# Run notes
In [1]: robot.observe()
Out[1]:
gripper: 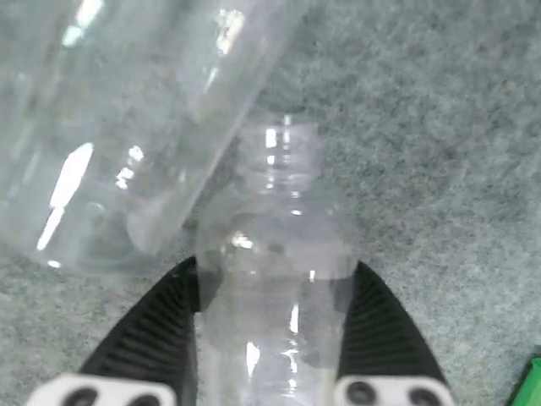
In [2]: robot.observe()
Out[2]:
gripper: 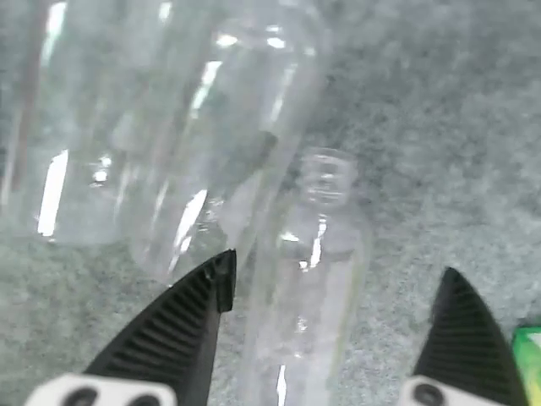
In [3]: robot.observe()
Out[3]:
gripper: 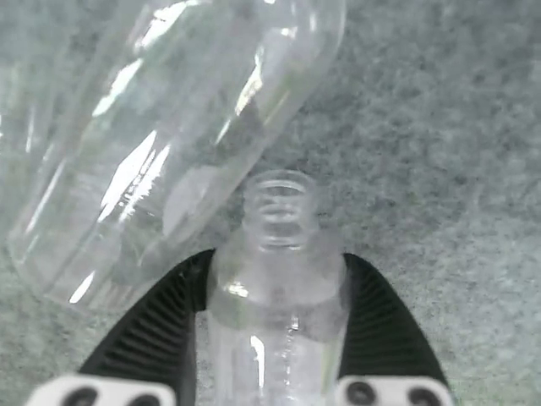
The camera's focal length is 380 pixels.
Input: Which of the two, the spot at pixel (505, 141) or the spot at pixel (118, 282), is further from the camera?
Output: the spot at pixel (118, 282)
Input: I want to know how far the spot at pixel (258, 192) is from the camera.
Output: 4.4 in
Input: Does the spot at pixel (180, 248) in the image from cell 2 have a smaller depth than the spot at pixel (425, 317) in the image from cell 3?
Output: nope
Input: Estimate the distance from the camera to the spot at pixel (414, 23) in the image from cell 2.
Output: 5.3 in
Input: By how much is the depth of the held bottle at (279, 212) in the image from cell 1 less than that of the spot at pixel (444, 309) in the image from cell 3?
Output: 1.2 in
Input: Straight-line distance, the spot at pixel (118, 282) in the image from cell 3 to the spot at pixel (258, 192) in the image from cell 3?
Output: 2.6 in
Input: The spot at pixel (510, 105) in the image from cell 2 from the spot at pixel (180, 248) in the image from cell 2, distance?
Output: 5.7 in
